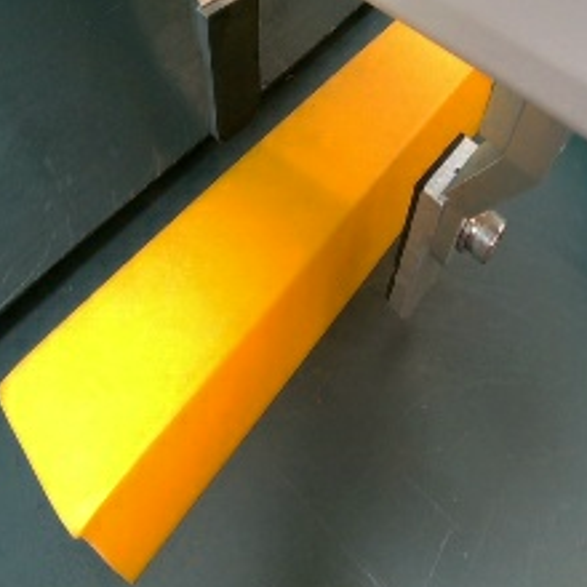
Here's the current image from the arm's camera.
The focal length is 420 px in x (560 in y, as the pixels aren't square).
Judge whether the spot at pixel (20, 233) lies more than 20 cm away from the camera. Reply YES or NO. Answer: NO
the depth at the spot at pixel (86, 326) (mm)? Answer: Close to 103 mm.
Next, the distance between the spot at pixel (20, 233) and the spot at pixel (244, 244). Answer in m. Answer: I'd say 0.087 m.
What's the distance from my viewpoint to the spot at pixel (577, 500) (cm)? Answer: Approximately 11.7 cm.
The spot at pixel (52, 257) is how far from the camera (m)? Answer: It's about 0.148 m away.
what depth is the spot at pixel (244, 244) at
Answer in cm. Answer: Approximately 11.4 cm.
